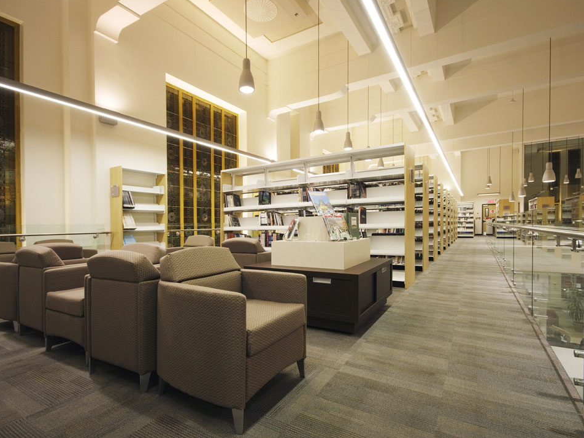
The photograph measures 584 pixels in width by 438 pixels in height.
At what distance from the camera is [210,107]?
333 inches

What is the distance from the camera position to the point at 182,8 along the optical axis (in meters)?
7.18

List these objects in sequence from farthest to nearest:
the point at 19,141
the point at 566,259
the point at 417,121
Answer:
1. the point at 417,121
2. the point at 19,141
3. the point at 566,259

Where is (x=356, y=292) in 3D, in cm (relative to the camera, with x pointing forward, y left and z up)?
(264, -56, -64)

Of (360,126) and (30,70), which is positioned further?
(360,126)

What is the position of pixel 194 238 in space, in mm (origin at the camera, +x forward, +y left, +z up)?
(4918, 1568, -311)

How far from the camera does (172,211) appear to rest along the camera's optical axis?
7270mm

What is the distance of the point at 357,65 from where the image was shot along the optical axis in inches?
286

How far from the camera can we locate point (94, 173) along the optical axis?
5.67 m

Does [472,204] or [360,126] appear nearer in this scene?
[360,126]

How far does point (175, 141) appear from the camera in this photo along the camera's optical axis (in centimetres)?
755

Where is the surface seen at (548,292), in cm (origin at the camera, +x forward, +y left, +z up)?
(262, -222, -64)

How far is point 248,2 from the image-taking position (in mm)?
6099

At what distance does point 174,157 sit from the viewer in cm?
753

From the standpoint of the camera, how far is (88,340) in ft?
6.66

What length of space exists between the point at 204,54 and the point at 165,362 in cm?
802

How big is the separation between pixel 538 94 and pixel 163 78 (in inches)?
424

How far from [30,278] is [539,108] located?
12.5m

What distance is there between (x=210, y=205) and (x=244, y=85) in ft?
14.6

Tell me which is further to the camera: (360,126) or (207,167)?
(360,126)

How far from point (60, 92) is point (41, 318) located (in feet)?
15.4

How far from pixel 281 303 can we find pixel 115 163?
5425 mm

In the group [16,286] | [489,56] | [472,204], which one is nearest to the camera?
[16,286]
